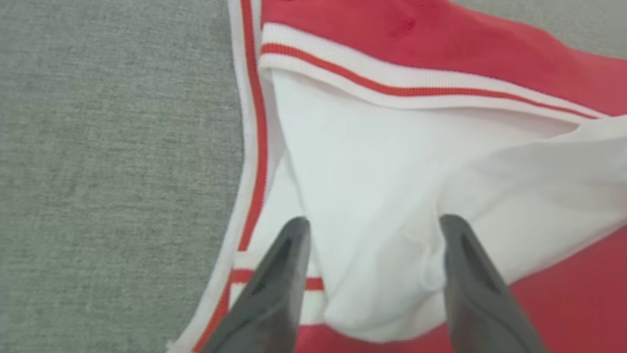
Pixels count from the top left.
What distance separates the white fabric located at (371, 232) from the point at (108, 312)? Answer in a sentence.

Going straight from the white fabric located at (371, 232) to the point at (108, 312) covers 74 mm.

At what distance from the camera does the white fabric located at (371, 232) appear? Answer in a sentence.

From the viewpoint of this photo, the white fabric located at (371, 232) is 131 mm away.

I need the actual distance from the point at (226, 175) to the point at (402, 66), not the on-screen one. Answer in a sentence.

distance from the point at (226, 175) to the point at (402, 66) is roughly 75 mm

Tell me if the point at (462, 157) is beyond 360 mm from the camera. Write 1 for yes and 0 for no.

0

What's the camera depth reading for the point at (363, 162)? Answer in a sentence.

In camera coordinates, the point at (363, 162) has a depth of 146 mm.

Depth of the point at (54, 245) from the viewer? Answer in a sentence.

The distance between the lens and the point at (54, 245) is 129 mm.

